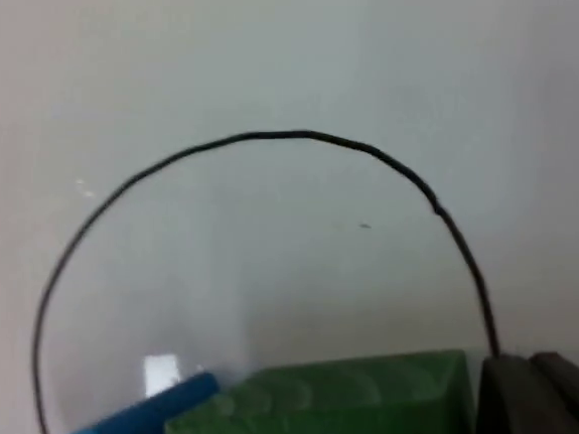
Which is the more distant of the blue cube at (129,427) and the circle at (270,136)? Answer in a sentence.
Between the circle at (270,136) and the blue cube at (129,427), the one that lies farther from the camera is the circle.

What is the depth value of pixel (502,290) (inches)? Answer in a sentence.
By my estimate, pixel (502,290) is 5.3 inches from the camera.

How far into the scene is pixel (344,263), counting from the camera (inches)? Answer in a sentence.
Looking through the camera, pixel (344,263) is about 5.8 inches away.

Compare the depth of pixel (130,291) and pixel (483,300). Which is farther? Answer in a sentence.
Comparing pixel (483,300) and pixel (130,291), the more distant object is pixel (130,291).

camera to pixel (292,308) distance pls
[inches] Answer in a sentence.
The camera sees pixel (292,308) at a depth of 5.9 inches.

